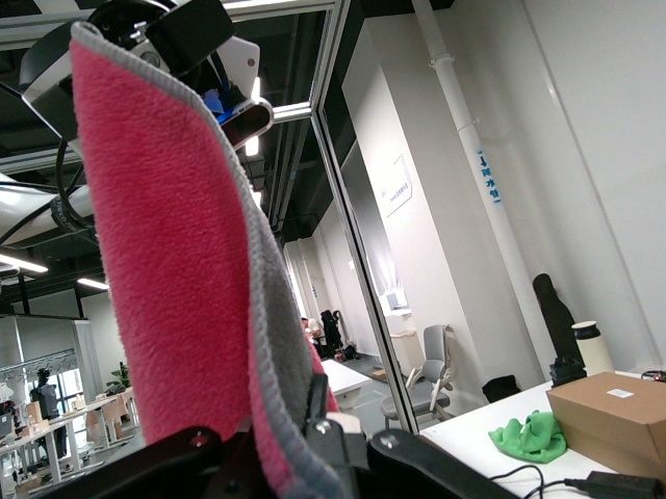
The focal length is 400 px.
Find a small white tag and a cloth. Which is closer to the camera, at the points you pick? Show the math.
Small white tag: pixel (616, 392), depth ≈ 82.5 cm
Cloth: pixel (537, 442), depth ≈ 92.3 cm
Compare the depths: 82.5 < 92.3
Closer: small white tag
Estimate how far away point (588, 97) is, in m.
2.120
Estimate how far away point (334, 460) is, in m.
0.099
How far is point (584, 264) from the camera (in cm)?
242.9
